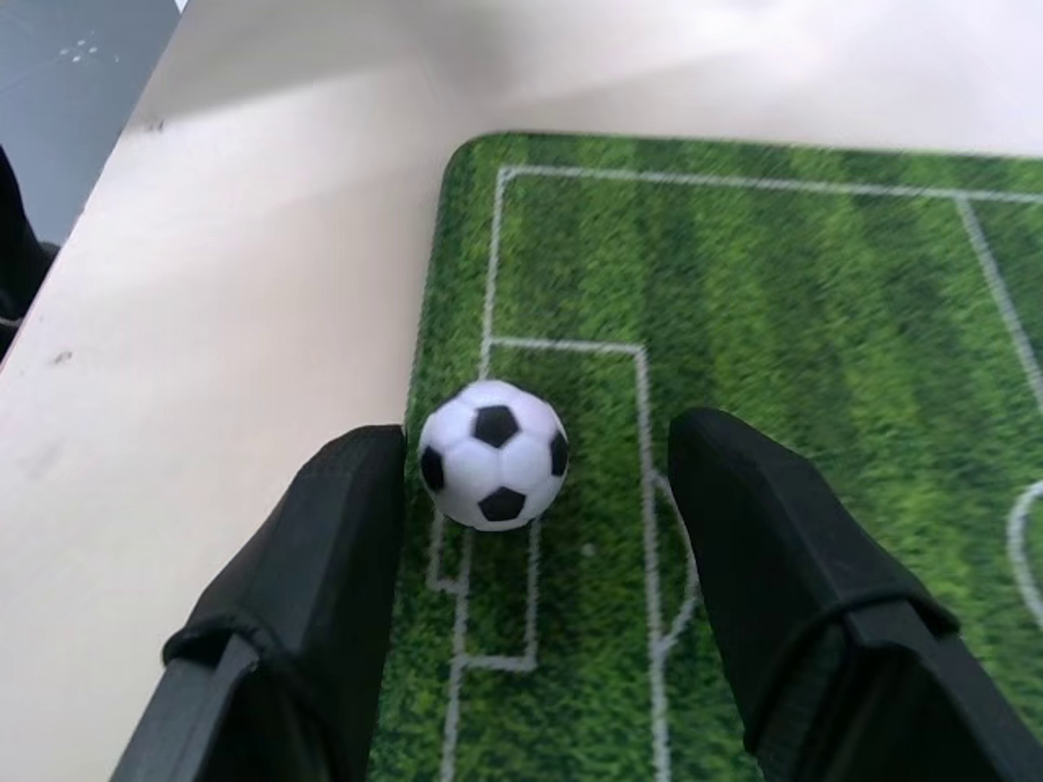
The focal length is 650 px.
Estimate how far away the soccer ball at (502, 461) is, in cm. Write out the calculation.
Actual size ≈ 2.3 cm
Edge pixels: (424, 426), (561, 488)
Size in pixels = √((561 − 424)² + (488 − 426)²) = 150 px
Distance = focal length × actual size / size in pixels = 650 × 2.3 / 150 = 10.0 cm
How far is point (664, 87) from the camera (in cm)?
17.6
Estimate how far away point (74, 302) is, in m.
0.139
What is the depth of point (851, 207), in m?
0.148
